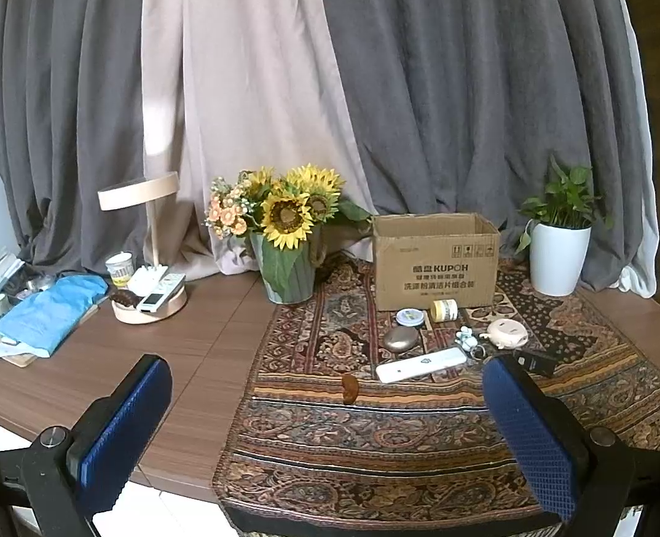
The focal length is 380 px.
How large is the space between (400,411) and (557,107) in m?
0.660

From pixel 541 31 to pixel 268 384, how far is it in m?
0.835

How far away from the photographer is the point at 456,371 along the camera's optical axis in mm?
521

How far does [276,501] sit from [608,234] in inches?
30.61

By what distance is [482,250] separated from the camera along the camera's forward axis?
0.637 meters

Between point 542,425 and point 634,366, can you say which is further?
point 634,366

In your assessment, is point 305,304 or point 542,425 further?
point 305,304

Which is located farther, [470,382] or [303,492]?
[470,382]

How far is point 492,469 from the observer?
1.150ft

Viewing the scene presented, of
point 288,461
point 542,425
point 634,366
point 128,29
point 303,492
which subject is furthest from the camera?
point 128,29

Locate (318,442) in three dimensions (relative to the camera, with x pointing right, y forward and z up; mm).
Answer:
(-13, 421, -210)

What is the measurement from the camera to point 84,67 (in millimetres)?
667

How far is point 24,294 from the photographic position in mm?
778

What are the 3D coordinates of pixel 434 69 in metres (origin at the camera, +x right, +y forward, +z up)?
(0.215, 0.675, 0.404)

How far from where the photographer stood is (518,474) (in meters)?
0.334

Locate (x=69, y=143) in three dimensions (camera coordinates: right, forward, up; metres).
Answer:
(-0.678, 0.766, 0.316)

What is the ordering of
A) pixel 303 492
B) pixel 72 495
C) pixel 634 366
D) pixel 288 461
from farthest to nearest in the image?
pixel 634 366 > pixel 288 461 > pixel 303 492 > pixel 72 495

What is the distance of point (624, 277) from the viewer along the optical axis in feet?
2.158

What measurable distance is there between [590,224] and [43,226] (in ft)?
4.839

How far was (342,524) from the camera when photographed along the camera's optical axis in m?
0.317

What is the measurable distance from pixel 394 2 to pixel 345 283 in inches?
24.39

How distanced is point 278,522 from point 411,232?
61.0 cm

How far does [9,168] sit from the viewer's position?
32.52 inches
